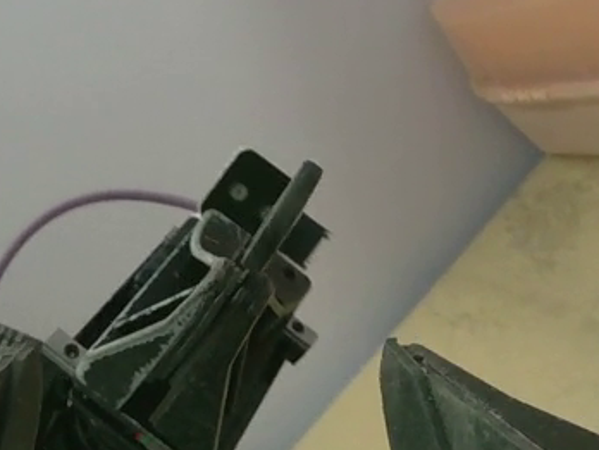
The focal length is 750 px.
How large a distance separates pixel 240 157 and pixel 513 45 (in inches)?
15.79

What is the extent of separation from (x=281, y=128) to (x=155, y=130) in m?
0.125

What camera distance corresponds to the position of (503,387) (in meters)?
0.628

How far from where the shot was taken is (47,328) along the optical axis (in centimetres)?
67.7

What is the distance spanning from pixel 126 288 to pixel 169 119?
41.6 centimetres

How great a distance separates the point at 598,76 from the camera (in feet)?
2.058

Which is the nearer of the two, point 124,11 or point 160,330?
point 160,330

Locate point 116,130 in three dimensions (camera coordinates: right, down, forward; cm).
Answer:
(-17.0, -8.7, 67.5)

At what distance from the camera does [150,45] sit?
0.675 meters

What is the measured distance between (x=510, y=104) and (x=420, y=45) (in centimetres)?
10.8

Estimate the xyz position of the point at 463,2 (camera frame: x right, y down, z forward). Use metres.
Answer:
(0.146, -0.199, 0.683)

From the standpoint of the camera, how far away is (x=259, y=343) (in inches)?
11.26

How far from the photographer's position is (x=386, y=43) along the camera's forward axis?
760mm

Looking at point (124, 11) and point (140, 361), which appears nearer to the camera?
point (140, 361)

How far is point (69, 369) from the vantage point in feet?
0.871

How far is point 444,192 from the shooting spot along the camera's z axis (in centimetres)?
80.9

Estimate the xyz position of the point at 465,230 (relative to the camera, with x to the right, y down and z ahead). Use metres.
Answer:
(0.176, 0.005, 0.826)

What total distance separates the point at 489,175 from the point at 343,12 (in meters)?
0.238

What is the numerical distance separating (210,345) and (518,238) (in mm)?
576

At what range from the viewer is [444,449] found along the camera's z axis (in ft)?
0.365

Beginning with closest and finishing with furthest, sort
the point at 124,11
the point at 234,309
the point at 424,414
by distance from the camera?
1. the point at 424,414
2. the point at 234,309
3. the point at 124,11

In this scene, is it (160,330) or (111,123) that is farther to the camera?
(111,123)

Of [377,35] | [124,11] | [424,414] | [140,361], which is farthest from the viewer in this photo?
[377,35]
